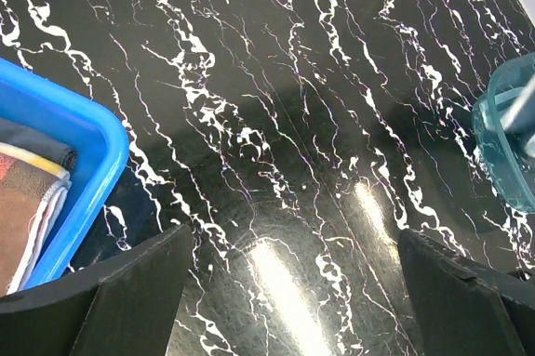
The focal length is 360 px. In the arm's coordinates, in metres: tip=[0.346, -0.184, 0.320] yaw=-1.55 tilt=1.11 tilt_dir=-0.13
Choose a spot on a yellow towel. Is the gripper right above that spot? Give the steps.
Yellow towel: pixel (6, 149)
Going straight down, the gripper lands at: (225, 258)
Error right in the image ≈ -0.225 m
Error up in the image ≈ 0.102 m
Image right, in the arm's axes = (cos(yaw), sin(yaw)) = (cos(-1.55), sin(-1.55)) = (0.021, -1.000)
Image up, in the arm's axes = (-sin(yaw), cos(yaw)) = (1.000, 0.021)
Move = error right × image right + error up × image up = -0.225 × (0.021, -1.000) + 0.102 × (1.000, 0.021) = (0.097, 0.227) m
Goal = tip + move = (0.346, -0.184) + (0.097, 0.227) = (0.443, 0.043) m
Length of the move = √(0.097² + 0.227²) = 0.247 m
Lined up (within 0.02 m)? 0.247 ≥ 0.02, so no
